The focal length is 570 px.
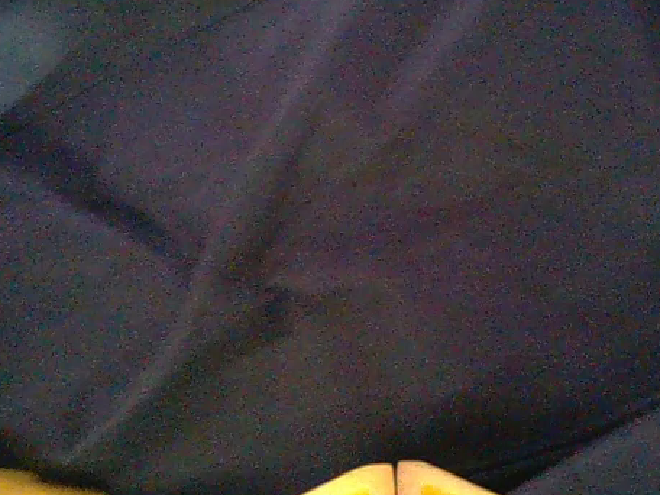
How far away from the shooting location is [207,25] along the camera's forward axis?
18.0 cm

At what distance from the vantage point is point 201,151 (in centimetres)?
17.1

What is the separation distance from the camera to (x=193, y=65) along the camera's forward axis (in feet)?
0.590

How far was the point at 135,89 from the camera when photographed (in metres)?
0.182

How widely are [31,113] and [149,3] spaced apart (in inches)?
1.99

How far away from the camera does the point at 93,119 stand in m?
0.183

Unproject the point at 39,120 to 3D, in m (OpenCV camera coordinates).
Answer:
(-0.090, -0.039, 0.186)

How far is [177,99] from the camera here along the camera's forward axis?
0.586ft

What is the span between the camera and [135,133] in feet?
0.584

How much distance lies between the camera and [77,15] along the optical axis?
18.8 centimetres

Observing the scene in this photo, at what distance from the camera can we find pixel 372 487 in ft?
0.262

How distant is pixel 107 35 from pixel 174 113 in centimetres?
3.5

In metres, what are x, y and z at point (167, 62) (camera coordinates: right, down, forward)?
(-0.050, -0.057, 0.182)

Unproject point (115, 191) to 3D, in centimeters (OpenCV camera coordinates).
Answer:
(-6.3, -1.6, 17.5)
